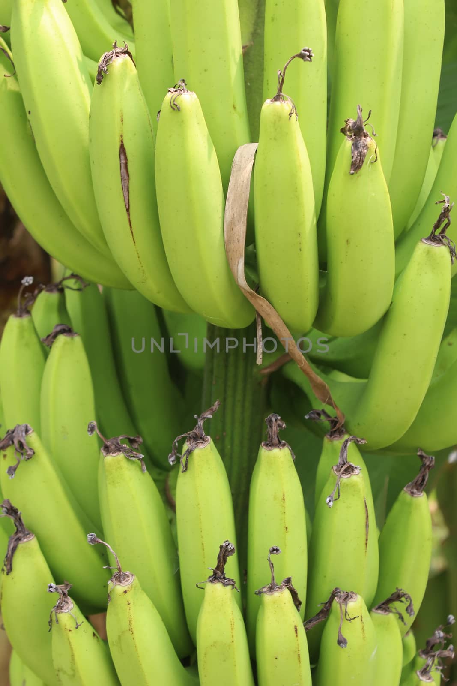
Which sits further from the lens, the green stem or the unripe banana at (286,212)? Farther: the green stem
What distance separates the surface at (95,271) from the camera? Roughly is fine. Roughly 70 cm.
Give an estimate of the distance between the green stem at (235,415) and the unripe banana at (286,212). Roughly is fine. Estimated: 19 cm.
